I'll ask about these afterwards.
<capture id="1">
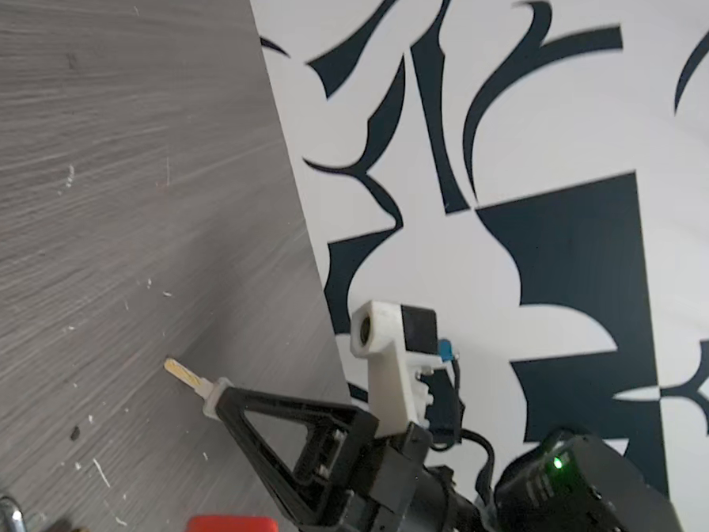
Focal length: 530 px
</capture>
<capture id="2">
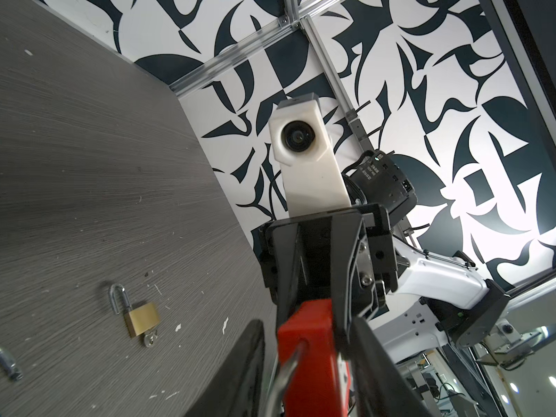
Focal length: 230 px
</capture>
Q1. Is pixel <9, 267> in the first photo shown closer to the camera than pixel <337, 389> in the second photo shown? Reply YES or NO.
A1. NO.

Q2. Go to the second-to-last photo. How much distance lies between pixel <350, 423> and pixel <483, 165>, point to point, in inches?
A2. 14.7 inches.

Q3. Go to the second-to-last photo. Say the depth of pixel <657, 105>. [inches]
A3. 22.2 inches.

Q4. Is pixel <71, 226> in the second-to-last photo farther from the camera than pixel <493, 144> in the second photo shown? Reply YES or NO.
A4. NO.

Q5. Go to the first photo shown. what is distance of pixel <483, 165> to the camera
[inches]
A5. 23.7 inches.

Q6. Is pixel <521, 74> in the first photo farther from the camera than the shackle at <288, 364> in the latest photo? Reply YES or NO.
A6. YES.

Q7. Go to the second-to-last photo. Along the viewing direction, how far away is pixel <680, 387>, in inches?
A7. 24.6 inches.

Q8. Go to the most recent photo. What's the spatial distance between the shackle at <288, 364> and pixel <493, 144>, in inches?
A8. 34.9 inches.

